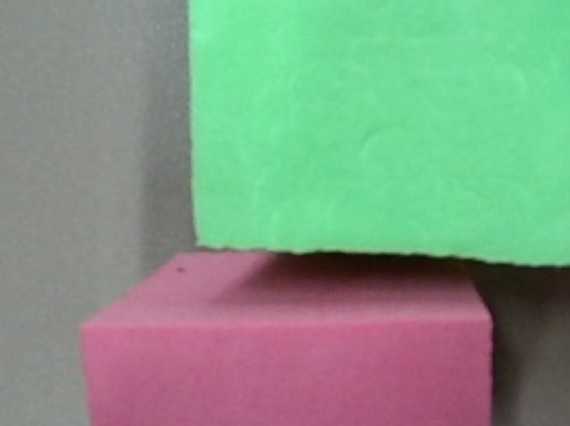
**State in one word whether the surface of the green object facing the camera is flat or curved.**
Flat

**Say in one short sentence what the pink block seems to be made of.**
The pink block seems to be made of foam.

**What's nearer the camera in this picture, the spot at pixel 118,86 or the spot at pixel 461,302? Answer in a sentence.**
In the depth comparison of the spot at pixel 118,86 and the spot at pixel 461,302, the closer one is the spot at pixel 461,302.

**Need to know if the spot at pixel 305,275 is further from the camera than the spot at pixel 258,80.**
Yes

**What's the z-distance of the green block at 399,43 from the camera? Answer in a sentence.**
In this image, the depth of the green block at 399,43 is roughly 117 millimetres.

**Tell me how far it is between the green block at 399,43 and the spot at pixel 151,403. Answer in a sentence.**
The distance from the green block at 399,43 to the spot at pixel 151,403 is 62 millimetres.

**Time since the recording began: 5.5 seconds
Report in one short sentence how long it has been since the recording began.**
It has been 5.5 seconds since the recording began.

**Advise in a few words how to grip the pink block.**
Grip gently by opposite sides.

